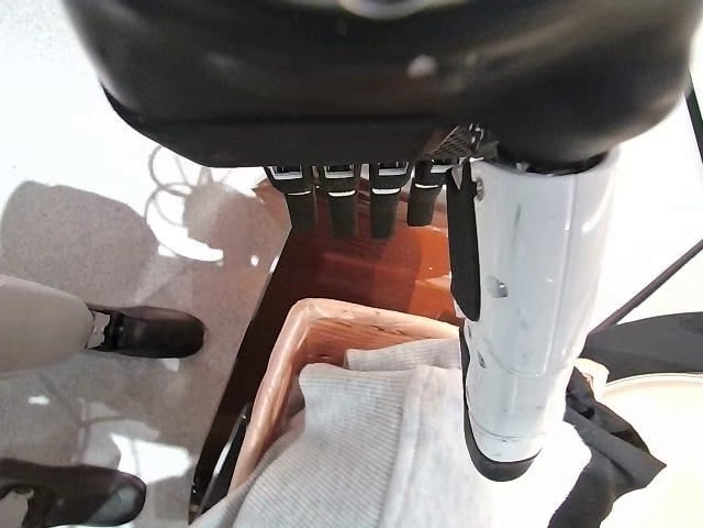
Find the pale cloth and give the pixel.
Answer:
(375, 439)

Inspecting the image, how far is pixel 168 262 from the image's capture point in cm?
47.8

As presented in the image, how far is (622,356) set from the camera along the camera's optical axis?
1.383 feet

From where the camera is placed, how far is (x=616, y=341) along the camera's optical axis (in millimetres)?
442

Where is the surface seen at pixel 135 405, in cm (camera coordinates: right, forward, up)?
(-29.6, 46.1, -18.8)

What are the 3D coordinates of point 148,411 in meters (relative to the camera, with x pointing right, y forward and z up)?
(-0.282, 0.467, -0.199)

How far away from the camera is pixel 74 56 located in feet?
1.454

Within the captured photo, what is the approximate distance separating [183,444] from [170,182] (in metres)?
0.354

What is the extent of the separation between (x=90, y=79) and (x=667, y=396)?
735 mm

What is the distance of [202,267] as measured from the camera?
1.620ft

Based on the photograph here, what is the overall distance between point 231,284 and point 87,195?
0.673 feet

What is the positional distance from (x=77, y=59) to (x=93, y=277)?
0.899 feet

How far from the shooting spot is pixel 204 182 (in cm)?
49.7

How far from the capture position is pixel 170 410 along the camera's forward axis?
477 millimetres

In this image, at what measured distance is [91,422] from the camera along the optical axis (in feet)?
1.456
